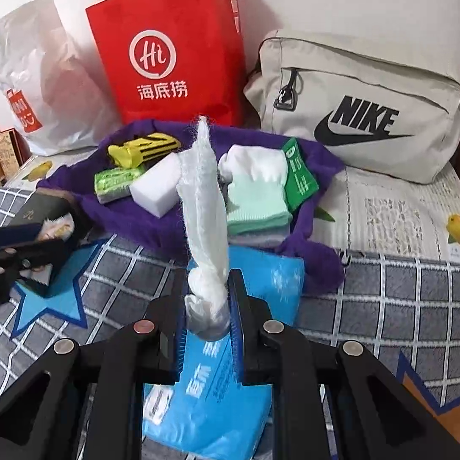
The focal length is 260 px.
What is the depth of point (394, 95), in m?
0.258
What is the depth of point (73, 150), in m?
0.495
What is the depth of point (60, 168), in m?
0.343
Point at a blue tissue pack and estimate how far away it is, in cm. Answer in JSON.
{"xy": [208, 416], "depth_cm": 11.6}
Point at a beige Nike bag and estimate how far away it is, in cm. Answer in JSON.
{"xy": [383, 108], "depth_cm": 26.7}
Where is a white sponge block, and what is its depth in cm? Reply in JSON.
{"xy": [154, 190], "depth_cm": 29.9}
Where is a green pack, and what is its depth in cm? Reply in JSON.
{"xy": [300, 187], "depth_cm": 27.3}
